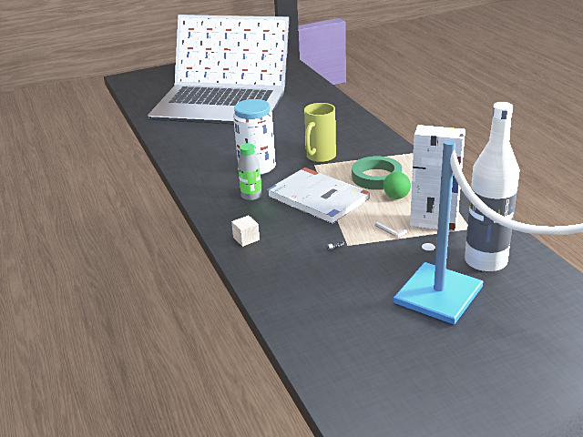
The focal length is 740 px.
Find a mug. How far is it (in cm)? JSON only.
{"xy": [320, 132], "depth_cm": 165.9}
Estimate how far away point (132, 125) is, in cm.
192.7
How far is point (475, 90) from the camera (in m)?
4.002
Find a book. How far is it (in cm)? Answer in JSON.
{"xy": [319, 195], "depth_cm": 153.7}
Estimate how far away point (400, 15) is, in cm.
504.4
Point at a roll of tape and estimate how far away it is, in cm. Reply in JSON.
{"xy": [373, 165], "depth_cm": 164.9}
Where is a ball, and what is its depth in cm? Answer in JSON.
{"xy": [396, 185], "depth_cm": 150.4}
